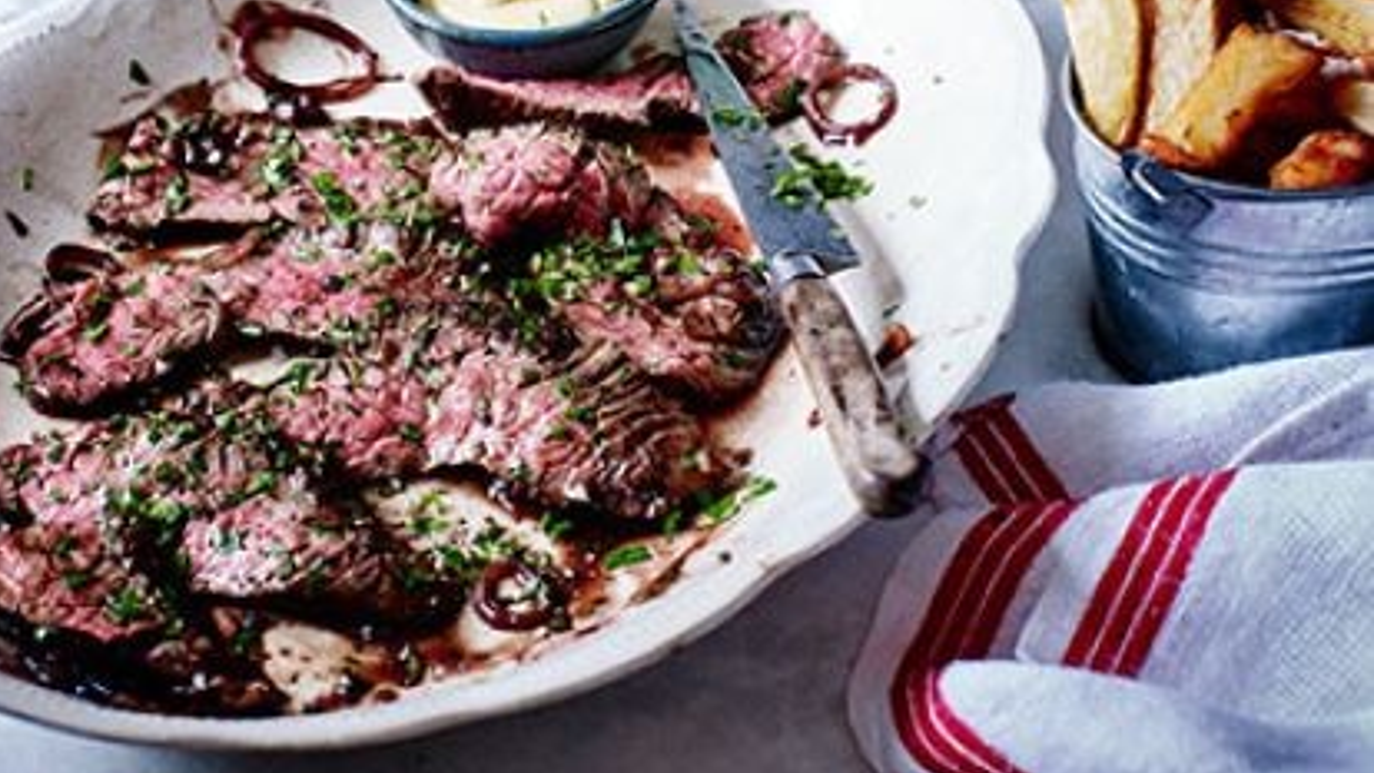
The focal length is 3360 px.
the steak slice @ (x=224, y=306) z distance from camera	38.8 in
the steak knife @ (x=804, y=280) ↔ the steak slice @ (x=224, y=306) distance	6.7 in
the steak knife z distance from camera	37.6 in
